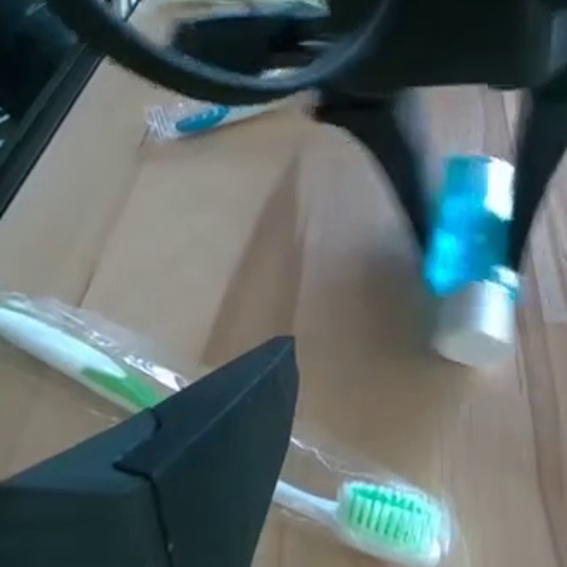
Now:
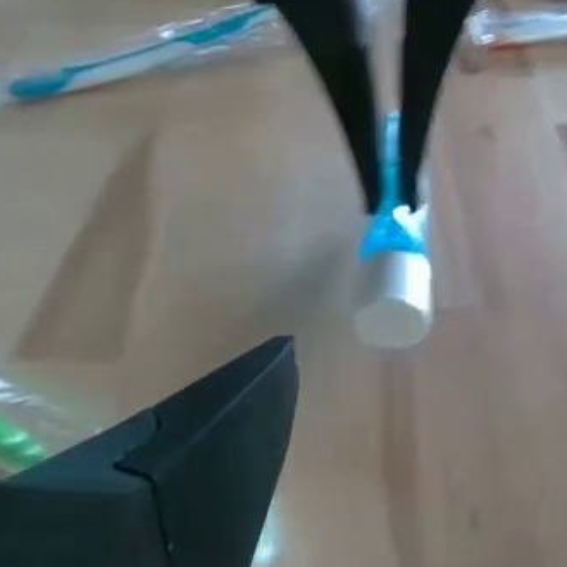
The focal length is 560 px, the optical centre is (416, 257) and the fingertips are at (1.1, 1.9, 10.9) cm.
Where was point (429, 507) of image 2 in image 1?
out of view
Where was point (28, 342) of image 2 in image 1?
[211, 346]
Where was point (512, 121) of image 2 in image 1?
out of view
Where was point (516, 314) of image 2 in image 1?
out of view
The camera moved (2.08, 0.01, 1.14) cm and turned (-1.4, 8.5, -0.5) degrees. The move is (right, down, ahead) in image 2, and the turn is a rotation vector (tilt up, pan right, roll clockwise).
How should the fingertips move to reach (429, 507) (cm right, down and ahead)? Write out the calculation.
Same point in image 1: out of view, so can't triangulate
Depth ≈ 16.0 cm
Right of the camera = (x - centre x) · depth / focal length = (429 - 416) · 16.0 / 560 = 0.4 cm
Down from the camera = (y - centre y) · depth / focal length = (507 - 257) · 16.0 / 560 = 7.1 cm
Offset = (right, down, depth) - fingertips = (0.4, 7.1, 16.0) - (1.1, 1.9, 10.9) = (-0.7, 5.2, 5.1) cm
Would the fingertips close on that exact spot? no
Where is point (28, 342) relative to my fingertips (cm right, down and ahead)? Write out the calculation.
Same point in image 1: (211, 346)
Lens distortion: small
Without the rotation = (211, 346) rotated by (1.4, -8.5, 0.5) degrees = (111, 335)
Shift in x = 111 - 28 = 83 px
Pixels from centre = 111 - 416 = -305 px
Depth = (focal length · move right - pixels from centre · move ahead) / shift = (560 · 2.08 - (-305) · 1.14) / 83 = (1164.8 - (-347.7)) / 83 = 1512.5 / 83 = 18.2 cm
Right of the camera ≈ -12.8 cm
Down from the camera ≈ 2.8 cm
Offset = (right, down, depth) - fingertips = (-12.8, 2.8, 18.2) - (1.1, 1.9, 10.9) = (-13.9, 0.9, 7.3) cm
Would the fingertips close on that exact spot? no
